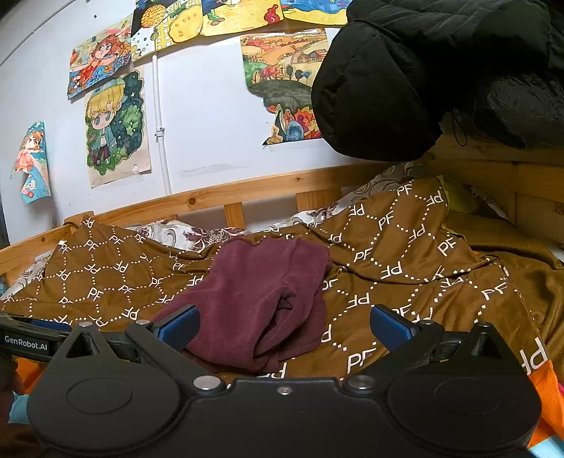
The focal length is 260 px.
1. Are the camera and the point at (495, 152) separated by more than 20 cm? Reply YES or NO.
YES.
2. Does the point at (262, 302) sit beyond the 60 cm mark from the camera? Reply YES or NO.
NO.
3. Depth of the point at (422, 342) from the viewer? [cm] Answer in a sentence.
The z-distance from the camera to the point at (422, 342) is 7.2 cm.
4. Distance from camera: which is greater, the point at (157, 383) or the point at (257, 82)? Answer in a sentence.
In this photo, of the point at (157, 383) and the point at (257, 82), the more distant one is the point at (257, 82).
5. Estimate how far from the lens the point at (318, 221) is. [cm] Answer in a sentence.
In camera coordinates, the point at (318, 221) has a depth of 61.7 cm.
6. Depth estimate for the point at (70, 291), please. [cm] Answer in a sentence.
The point at (70, 291) lies at roughly 39.7 cm from the camera.
